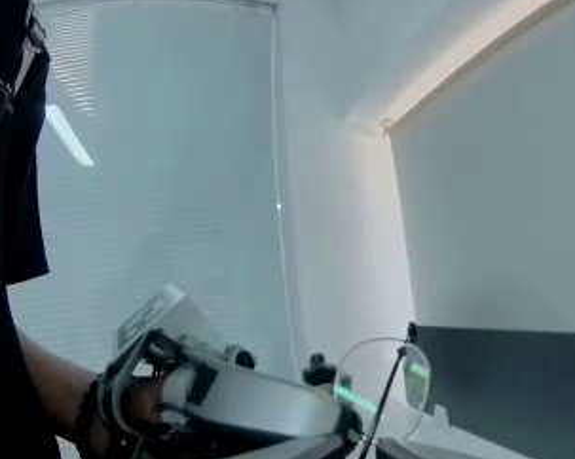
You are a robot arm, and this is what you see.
lens-to-point at (346, 114) distance: 104.4 cm.
the point at (397, 234) farther than the point at (429, 437) by: 50.4 cm.
lens-to-point at (219, 186) distance: 94.0 cm.
depth to the point at (99, 224): 85.6 cm.
